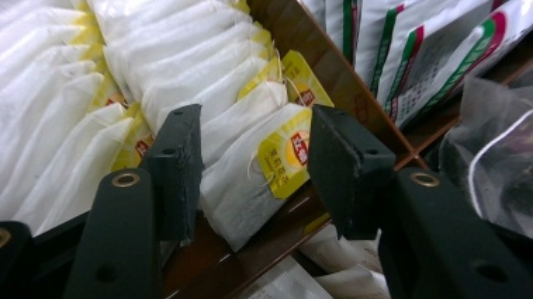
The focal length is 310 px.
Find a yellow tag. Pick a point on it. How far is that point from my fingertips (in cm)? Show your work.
Where the fingertips would meet: pixel (262, 155), depth ~ 11.2 cm
Yellow tag: pixel (283, 148), depth ~ 11.8 cm
Ahead = object depth - fingertip depth = 11.8 - 11.2 = 0.6 cm
Right of the fingertips ~ 0.9 cm
Down from the fingertips ~ -0.2 cm
Distance = sqrt(ahead**2 + right**2 + down**2) = sqrt(0.6**2 + 0.9**2 + (-0.2)**2) = 1.1 cm
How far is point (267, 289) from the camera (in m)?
0.099
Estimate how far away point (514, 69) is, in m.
0.116
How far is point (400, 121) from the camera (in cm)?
13.2
